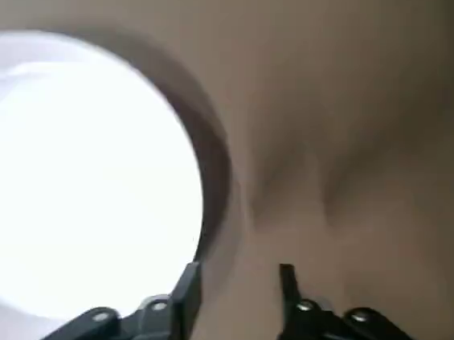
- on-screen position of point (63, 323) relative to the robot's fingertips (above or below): below
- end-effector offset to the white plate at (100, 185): left 9.0 centimeters; up 4.0 centimeters; forward 4.2 centimeters
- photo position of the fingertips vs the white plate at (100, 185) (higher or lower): lower
